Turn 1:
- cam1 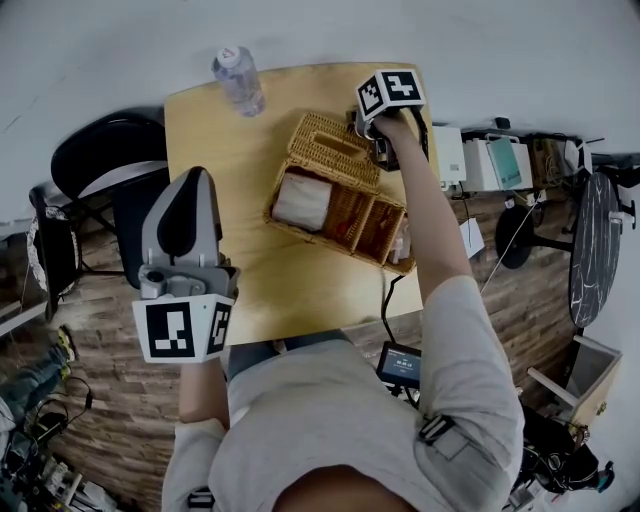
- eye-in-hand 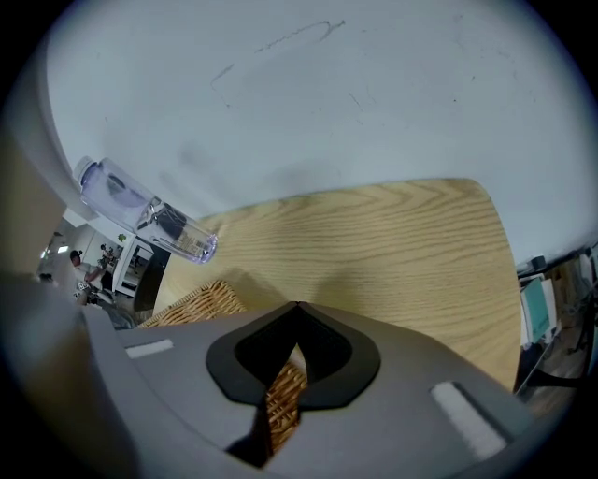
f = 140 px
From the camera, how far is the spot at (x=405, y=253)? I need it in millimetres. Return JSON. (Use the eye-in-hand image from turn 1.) {"estimate_mm": 107}
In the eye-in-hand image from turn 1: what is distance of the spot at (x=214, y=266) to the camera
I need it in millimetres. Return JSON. {"estimate_mm": 196}
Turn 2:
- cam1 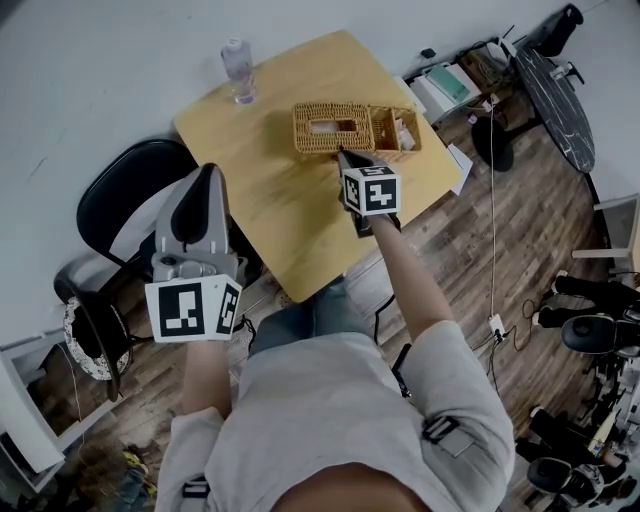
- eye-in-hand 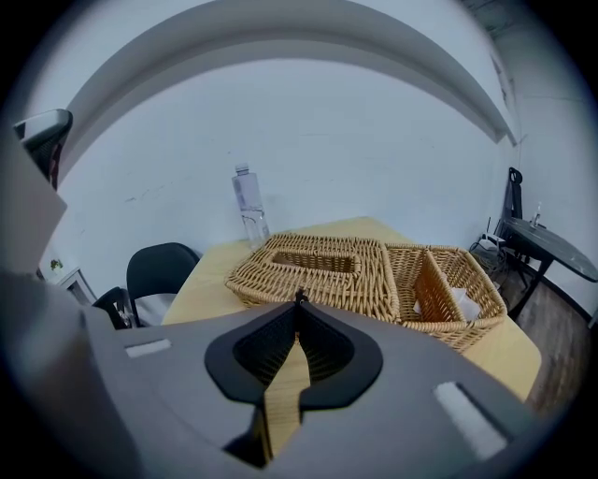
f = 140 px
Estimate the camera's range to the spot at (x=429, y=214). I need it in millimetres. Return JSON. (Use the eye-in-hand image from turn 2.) {"estimate_mm": 569}
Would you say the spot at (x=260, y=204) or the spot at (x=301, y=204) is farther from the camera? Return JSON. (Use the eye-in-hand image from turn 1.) {"estimate": "spot at (x=260, y=204)"}
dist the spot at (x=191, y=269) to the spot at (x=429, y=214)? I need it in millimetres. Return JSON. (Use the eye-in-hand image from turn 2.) {"estimate_mm": 1056}
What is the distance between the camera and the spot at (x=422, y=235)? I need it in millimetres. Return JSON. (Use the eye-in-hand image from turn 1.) {"estimate_mm": 105}
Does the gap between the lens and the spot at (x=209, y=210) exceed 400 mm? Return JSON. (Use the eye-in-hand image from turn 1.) {"estimate": false}
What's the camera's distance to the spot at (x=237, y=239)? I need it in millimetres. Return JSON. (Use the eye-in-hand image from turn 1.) {"estimate_mm": 200}
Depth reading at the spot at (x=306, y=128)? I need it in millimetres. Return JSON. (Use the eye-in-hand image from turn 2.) {"estimate_mm": 368}
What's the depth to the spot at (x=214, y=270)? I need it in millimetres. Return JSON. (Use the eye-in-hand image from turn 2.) {"estimate_mm": 317}
